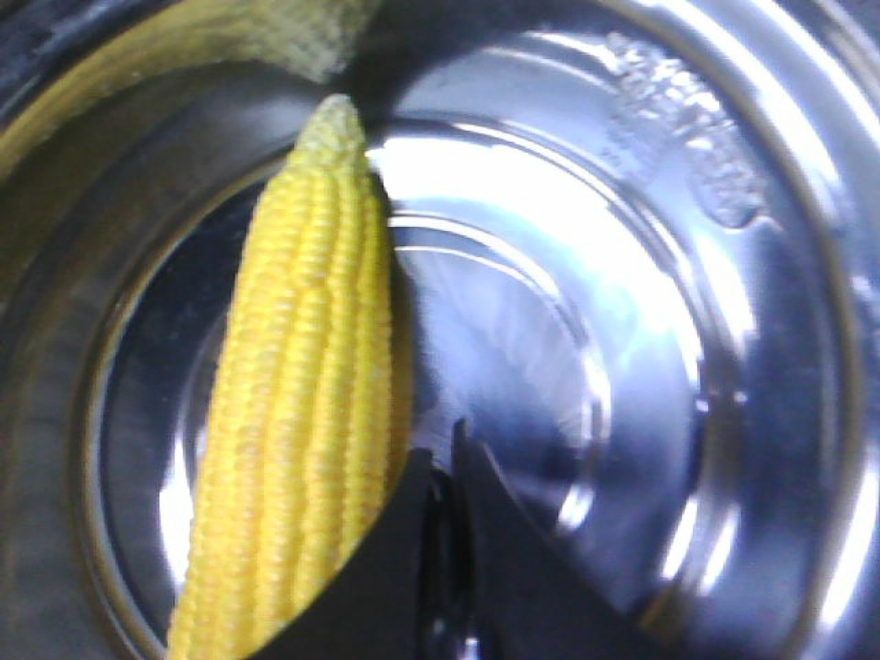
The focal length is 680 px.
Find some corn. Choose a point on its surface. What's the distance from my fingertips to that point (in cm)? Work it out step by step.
Where the fingertips would meet: at (453, 499), depth ≈ 11.7 cm
Corn: at (294, 475), depth ≈ 14.0 cm
Forward = object depth - fingertip depth = 14.0 - 11.7 = 2.3 cm
Right of the fingertips ≈ -3.2 cm
Down from the fingertips ≈ 0.1 cm
Distance = √(forward² + right² + down²) = √(2.3² + (-3.2)² + 0.1²) = 3.9 cm
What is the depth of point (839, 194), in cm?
13.1
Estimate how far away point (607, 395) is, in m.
0.183
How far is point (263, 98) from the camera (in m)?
0.192
